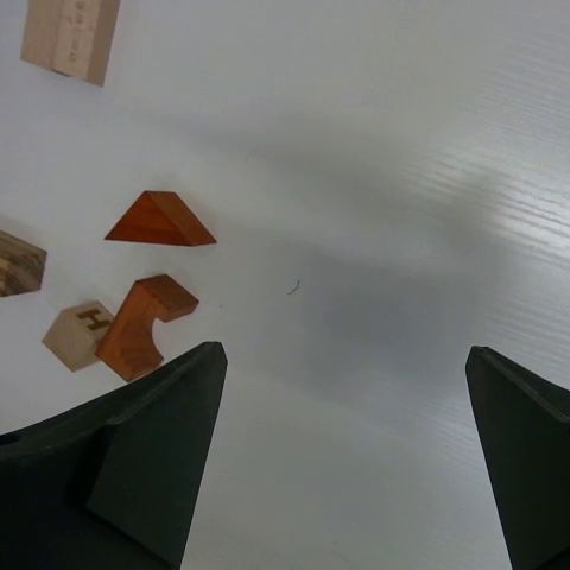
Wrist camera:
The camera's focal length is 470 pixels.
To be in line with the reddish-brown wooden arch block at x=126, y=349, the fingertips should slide 0.133 m to the left.
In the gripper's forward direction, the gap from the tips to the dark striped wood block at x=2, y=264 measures 0.124 m.
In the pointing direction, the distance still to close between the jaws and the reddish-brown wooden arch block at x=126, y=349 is 0.079 m.
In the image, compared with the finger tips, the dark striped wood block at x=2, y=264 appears higher.
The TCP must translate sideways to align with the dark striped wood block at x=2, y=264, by 0.215 m to the left.
